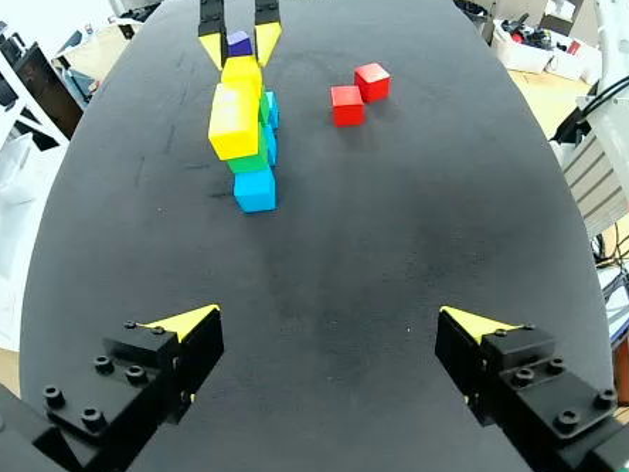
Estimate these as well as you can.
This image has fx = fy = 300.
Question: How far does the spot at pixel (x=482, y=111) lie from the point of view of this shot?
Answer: It's about 29.7 cm away.

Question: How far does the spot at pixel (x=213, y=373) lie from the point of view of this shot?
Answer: It's about 21.5 cm away.

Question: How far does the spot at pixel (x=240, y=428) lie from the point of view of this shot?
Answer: It's about 19.5 cm away.

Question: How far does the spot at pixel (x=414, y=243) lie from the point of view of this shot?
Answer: It's about 24.4 cm away.

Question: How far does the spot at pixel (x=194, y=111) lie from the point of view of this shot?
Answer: It's about 32.7 cm away.

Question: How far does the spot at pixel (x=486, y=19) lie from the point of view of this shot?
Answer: It's about 124.0 cm away.

